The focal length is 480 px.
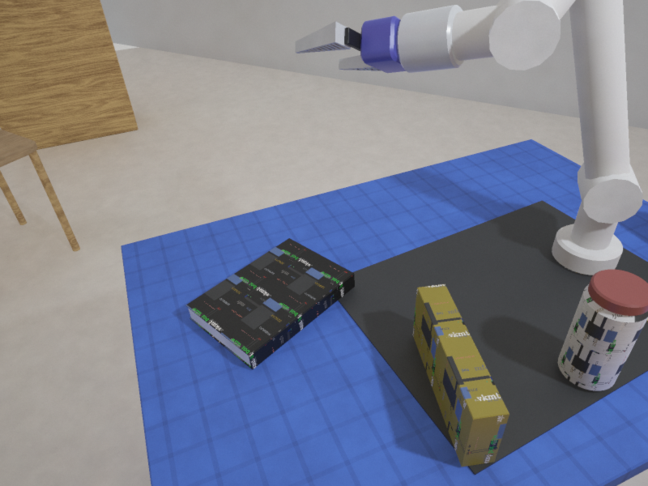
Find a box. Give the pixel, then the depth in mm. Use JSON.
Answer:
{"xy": [458, 377], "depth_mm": 470}

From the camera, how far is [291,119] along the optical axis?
9.395 ft

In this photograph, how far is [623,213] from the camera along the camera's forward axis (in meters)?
0.636

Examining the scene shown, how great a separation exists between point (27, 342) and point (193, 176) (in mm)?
1085

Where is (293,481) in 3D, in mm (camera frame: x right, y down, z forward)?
(-31, 241, 485)

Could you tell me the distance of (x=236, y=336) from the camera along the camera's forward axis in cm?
60.6

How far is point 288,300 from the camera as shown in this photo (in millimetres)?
654

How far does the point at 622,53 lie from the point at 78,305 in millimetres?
1685

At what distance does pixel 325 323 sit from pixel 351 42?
36.0 cm

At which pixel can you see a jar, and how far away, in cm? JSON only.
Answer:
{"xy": [604, 329], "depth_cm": 48.9}

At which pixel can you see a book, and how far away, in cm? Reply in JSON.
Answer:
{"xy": [270, 300], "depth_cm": 65.4}

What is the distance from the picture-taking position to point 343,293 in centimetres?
69.1

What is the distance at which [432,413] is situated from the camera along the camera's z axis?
1.757ft

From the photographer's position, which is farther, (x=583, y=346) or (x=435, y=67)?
(x=435, y=67)

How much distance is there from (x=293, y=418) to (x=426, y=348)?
173 millimetres

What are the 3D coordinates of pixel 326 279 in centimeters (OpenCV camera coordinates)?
(0.3, 5.2, 68.3)

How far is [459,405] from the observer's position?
0.468 meters

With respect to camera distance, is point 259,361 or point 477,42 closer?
point 477,42

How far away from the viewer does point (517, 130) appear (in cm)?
259.2

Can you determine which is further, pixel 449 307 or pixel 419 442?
pixel 449 307
